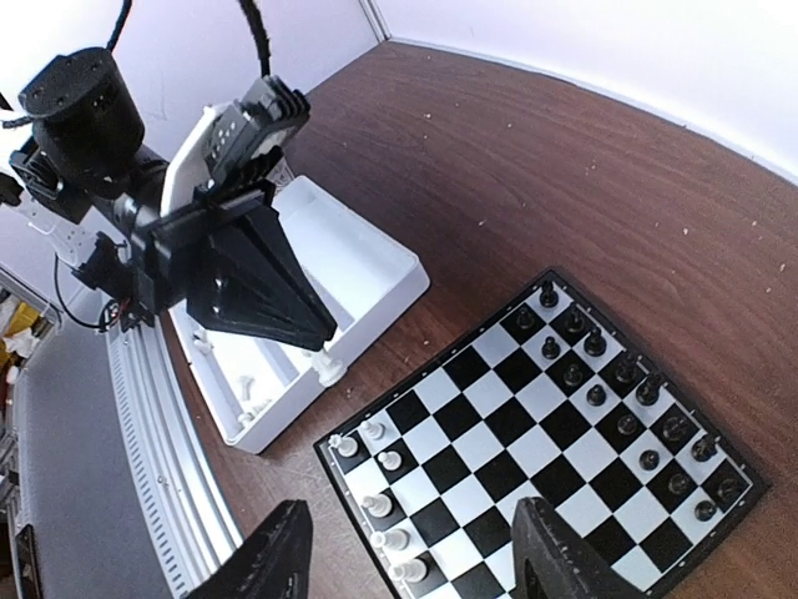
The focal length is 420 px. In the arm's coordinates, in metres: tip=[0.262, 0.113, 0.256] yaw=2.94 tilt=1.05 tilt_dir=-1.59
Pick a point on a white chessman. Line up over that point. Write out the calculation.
White chessman: at (344, 446)
Where the gripper would land: (514, 539)
Gap right in the image: about -0.135 m
Gap up in the image: about 0.088 m
Image right, in the arm's axes = (cos(yaw), sin(yaw)) = (cos(2.94), sin(2.94)) = (-0.980, 0.200)
Image up, in the arm's axes = (-sin(yaw), cos(yaw)) = (-0.200, -0.980)
Move = gap right * image right + gap up * image up = -0.135 * (-0.980, 0.200) + 0.088 * (-0.200, -0.980) = (0.115, -0.113) m
New position = tip + move = (0.262, 0.113) + (0.115, -0.113) = (0.377, 0.000) m
Length of the move = sqrt(0.115^2 + (-0.113)^2) = 0.161 m
Lined up before the move (within 0.02 m)? 0.161 >= 0.02, so no
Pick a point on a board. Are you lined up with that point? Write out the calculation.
Board: at (489, 427)
Where the gripper would land: (514, 539)
Gap right in the image: about -0.010 m
Gap up in the image: about 0.093 m
Image right, in the arm's axes = (cos(yaw), sin(yaw)) = (cos(2.94), sin(2.94)) = (-0.980, 0.200)
Image up, in the arm's axes = (-sin(yaw), cos(yaw)) = (-0.200, -0.980)
Move = gap right * image right + gap up * image up = -0.010 * (-0.980, 0.200) + 0.093 * (-0.200, -0.980) = (-0.009, -0.093) m
New position = tip + move = (0.262, 0.113) + (-0.009, -0.093) = (0.253, 0.020) m
Length of the move = sqrt((-0.009)^2 + (-0.093)^2) = 0.093 m
Lined up (within 0.02 m)? 0.093 >= 0.02, so no
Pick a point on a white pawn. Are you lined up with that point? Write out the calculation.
White pawn: at (412, 570)
Where the gripper would land: (514, 539)
Gap right in the image: about -0.078 m
Gap up in the image: about -0.020 m
Image right, in the arm's axes = (cos(yaw), sin(yaw)) = (cos(2.94), sin(2.94)) = (-0.980, 0.200)
Image up, in the arm's axes = (-sin(yaw), cos(yaw)) = (-0.200, -0.980)
Move = gap right * image right + gap up * image up = -0.078 * (-0.980, 0.200) + (-0.020) * (-0.200, -0.980) = (0.080, 0.004) m
New position = tip + move = (0.262, 0.113) + (0.080, 0.004) = (0.342, 0.117) m
Length of the move = sqrt(0.080^2 + 0.004^2) = 0.080 m
Lined up (within 0.02 m)? 0.080 >= 0.02, so no
